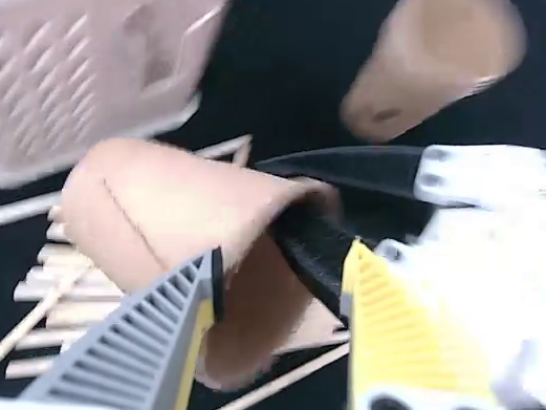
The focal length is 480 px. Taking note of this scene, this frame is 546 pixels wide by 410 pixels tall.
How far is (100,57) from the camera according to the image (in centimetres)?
22.1

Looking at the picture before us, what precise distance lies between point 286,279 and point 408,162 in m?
0.07

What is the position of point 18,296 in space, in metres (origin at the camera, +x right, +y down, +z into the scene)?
(-0.150, 0.054, 0.276)

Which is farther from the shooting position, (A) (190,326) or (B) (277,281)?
(B) (277,281)

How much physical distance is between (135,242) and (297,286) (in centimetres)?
7.3

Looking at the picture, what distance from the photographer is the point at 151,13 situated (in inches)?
8.39

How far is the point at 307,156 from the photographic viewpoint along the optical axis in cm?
20.6

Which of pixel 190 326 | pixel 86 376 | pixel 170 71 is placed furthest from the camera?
pixel 170 71

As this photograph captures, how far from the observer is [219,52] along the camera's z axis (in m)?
0.39

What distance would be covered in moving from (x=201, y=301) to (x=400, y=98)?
24.7cm

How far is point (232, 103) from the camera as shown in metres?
0.37

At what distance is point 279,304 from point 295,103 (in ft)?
0.75

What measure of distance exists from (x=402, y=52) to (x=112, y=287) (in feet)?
0.75

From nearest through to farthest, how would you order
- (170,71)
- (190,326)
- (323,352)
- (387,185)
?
(190,326) < (387,185) < (170,71) < (323,352)

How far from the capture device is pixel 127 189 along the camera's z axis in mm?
183

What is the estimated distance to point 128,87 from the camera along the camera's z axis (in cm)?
25.7

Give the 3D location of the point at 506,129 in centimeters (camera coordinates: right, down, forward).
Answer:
(21.8, -7.1, 45.9)

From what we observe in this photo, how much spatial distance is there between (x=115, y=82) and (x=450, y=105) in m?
0.32

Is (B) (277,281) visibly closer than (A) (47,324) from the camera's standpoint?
Yes

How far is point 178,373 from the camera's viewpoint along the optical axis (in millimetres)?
94

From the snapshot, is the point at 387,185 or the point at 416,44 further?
the point at 416,44

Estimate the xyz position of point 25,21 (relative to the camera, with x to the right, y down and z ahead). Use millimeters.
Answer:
(-96, -71, 178)

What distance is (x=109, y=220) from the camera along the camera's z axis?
0.18 metres
